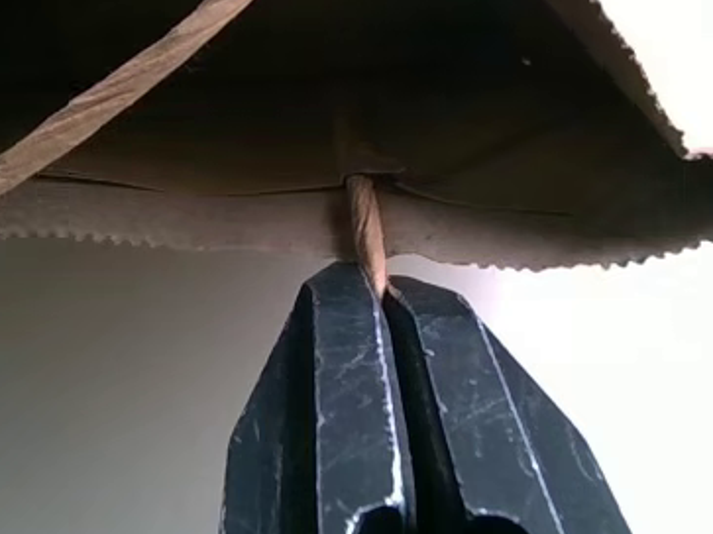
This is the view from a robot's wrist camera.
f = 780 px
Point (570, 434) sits 68 millimetres from the camera.
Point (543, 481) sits 64 millimetres from the camera.
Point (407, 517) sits 62 millimetres from the camera.
